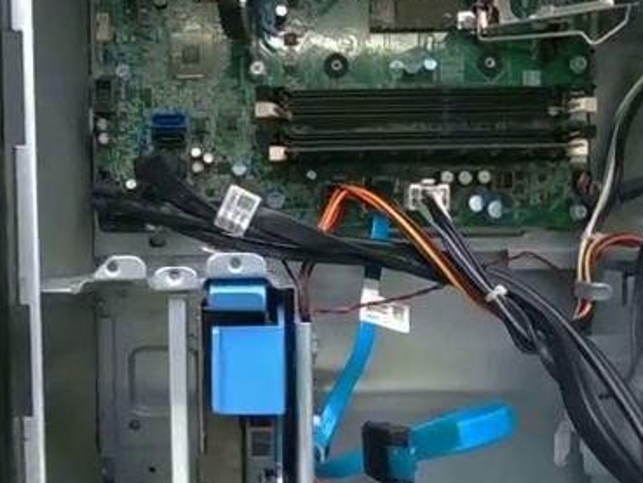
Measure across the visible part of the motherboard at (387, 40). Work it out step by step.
True span ≈ 23.9 cm
Edges: (94, 40), (588, 40)
Span in pixels = 588 − 94 = 494 px
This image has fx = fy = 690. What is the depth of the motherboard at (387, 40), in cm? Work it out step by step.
Depth = focal length × true span / span in pixels = 690 × 23.9 / 494 = 33.4 cm
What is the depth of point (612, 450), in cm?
23.6
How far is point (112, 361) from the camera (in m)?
0.360
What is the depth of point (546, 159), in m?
0.334
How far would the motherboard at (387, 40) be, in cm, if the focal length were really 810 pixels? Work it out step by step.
Depth = focal length × true span / span in pixels = 810 × 23.9 / 494 = 39.2 cm
